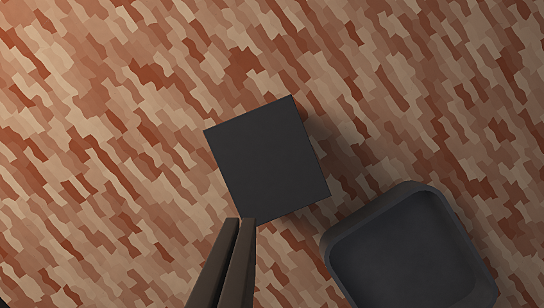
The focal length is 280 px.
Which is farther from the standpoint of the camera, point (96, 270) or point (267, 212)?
point (96, 270)

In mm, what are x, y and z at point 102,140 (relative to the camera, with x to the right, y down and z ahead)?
(-210, -16, 350)

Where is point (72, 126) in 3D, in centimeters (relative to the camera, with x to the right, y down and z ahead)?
(-24.6, -3.4, 34.7)

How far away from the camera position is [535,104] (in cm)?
36.5

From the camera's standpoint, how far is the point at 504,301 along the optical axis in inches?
15.31

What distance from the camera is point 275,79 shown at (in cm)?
35.0

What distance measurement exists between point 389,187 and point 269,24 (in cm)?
25.6

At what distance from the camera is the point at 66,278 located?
365 millimetres

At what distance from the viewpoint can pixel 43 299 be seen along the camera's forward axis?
36.6cm

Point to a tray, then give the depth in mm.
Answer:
(407,254), 374 mm

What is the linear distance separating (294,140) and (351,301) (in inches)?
8.80

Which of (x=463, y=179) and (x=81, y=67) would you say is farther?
(x=463, y=179)

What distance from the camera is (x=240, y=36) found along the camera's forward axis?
13.55 inches

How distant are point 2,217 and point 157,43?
0.292m

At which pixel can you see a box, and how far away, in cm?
[267,161], 26.8 cm

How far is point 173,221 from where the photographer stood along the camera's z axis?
1.189 feet

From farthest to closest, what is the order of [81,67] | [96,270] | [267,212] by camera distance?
[96,270]
[81,67]
[267,212]

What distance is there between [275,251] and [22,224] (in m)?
0.322

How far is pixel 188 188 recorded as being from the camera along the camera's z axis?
35.9 centimetres
